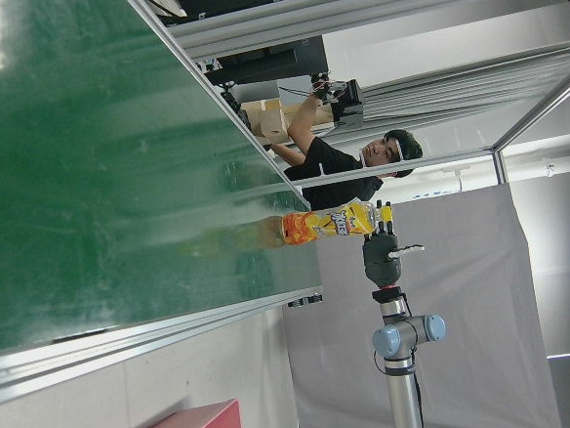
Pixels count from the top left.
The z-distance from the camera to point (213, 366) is 954mm.
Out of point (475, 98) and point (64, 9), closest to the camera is point (64, 9).
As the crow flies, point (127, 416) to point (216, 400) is 344mm.
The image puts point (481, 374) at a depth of 1586mm.
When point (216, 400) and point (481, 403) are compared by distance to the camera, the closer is point (216, 400).
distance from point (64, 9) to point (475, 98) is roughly 3018mm
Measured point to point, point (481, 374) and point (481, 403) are 96mm apart.
